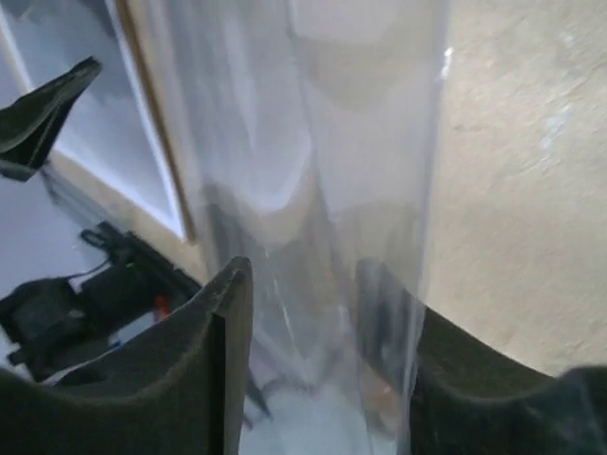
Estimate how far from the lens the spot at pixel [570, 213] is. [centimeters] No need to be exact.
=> I'd estimate 19 centimeters.
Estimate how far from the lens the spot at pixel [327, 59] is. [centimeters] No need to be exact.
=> I'd estimate 22 centimeters.
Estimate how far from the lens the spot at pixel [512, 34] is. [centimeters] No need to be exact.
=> I'd estimate 17 centimeters.
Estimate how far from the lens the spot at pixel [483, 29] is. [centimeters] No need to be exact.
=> I'd estimate 18 centimeters.
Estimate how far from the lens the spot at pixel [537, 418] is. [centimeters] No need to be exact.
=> I'd estimate 4 centimeters.
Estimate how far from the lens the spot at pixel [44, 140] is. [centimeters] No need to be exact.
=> I'd estimate 34 centimeters.
